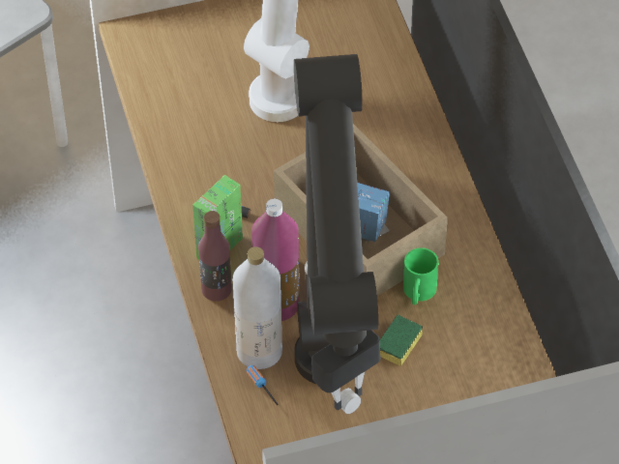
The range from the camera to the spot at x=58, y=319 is 5.16 m.
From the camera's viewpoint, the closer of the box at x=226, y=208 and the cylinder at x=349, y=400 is the cylinder.
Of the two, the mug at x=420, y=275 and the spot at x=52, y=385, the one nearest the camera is the mug at x=420, y=275.
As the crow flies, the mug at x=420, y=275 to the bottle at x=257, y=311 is 0.36 m.
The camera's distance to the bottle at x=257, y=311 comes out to 4.13 m.
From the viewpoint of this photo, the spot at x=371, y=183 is 4.53 m away.
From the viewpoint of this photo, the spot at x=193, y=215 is 4.33 m away.
